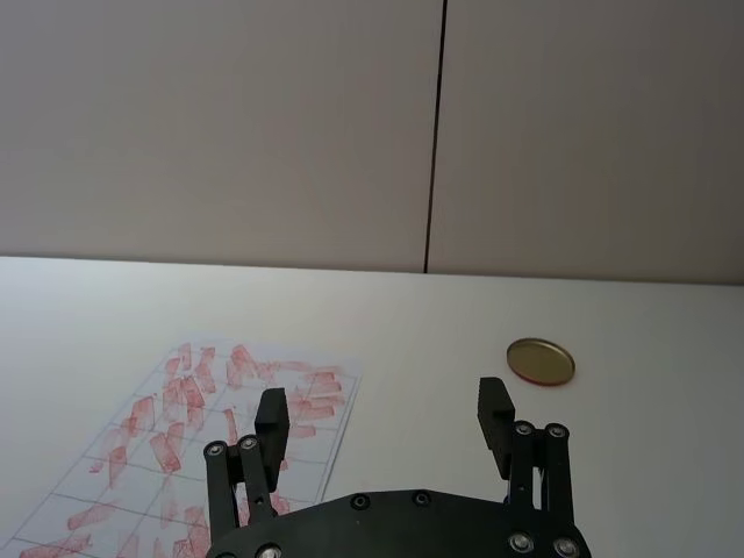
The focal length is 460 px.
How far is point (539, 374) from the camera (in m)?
0.434
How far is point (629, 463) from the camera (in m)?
0.362
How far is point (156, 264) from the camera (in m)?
0.607
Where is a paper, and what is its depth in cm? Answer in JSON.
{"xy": [130, 500], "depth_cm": 33.0}
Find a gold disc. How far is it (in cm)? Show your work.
Pixel: (538, 360)
Endpoints: (507, 350), (573, 372)
Size in the image = sqrt((573 - 507)**2 + (372 - 350)**2) = 70 px
Real size ~ 6.4 cm
Distance from the camera = focal length * real size / size in the image = 460 * 6.4 / 70 = 42.1 cm
